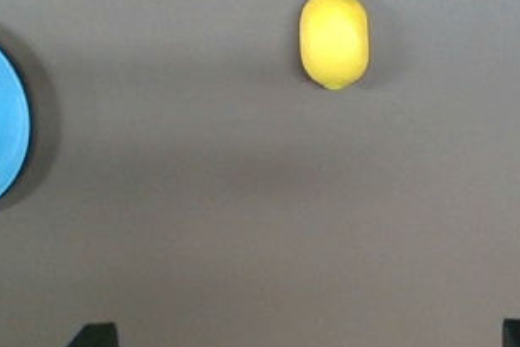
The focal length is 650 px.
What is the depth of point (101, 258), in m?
0.643
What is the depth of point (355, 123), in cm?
61.3
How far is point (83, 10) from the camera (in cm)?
60.1
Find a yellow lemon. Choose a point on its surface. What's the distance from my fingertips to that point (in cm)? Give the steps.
Where the fingertips would meet: at (312, 329), depth ≈ 16.4 cm
Yellow lemon: at (335, 42), depth ≈ 54.5 cm
Ahead = object depth − fingertip depth = 54.5 − 16.4 = 38.1 cm
Right of the fingertips ≈ -0.6 cm
Down from the fingertips ≈ -10.1 cm
Total distance = √(ahead² + right² + down²) = √(38.1² + (-0.6)² + (-10.1)²) = 39.4 cm
